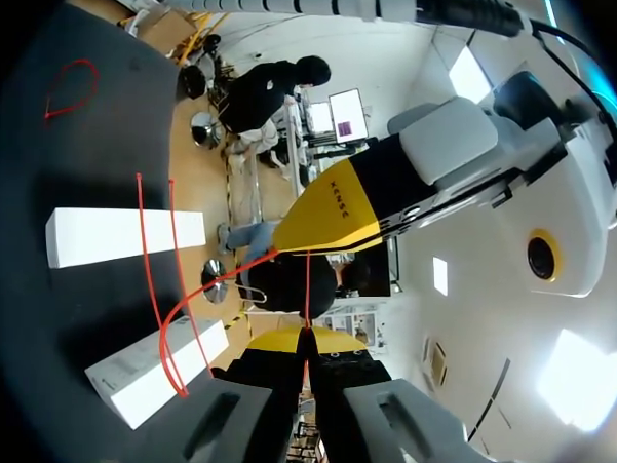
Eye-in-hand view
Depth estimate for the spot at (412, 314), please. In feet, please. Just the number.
14.0

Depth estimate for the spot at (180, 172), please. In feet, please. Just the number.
4.5

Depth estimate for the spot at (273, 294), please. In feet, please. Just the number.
4.5

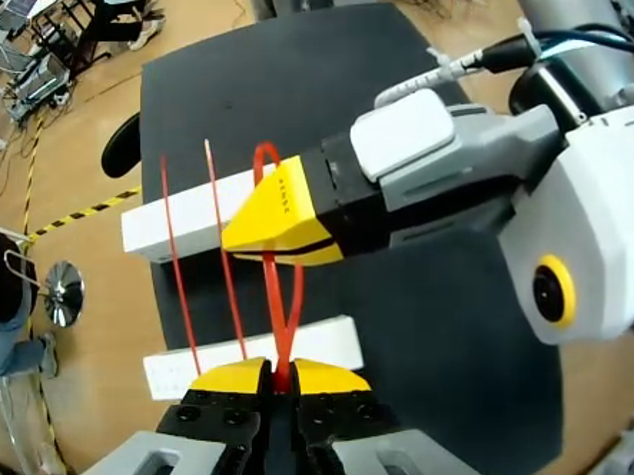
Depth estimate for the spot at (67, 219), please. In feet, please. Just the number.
4.4

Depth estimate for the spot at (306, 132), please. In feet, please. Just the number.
1.7

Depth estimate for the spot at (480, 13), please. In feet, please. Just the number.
5.5

